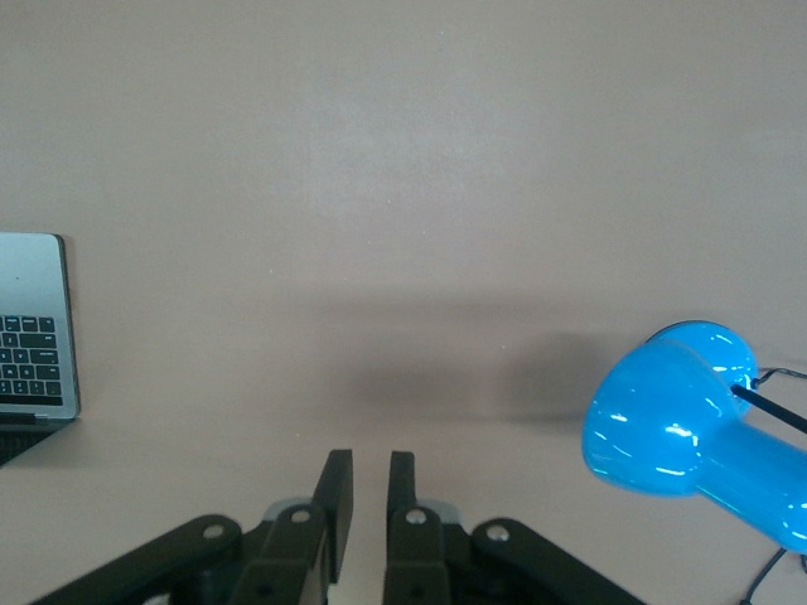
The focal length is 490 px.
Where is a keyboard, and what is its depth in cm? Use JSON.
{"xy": [29, 356], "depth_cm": 54.4}
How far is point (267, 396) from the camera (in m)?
0.558
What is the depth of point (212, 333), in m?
0.545
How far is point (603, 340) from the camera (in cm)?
54.3
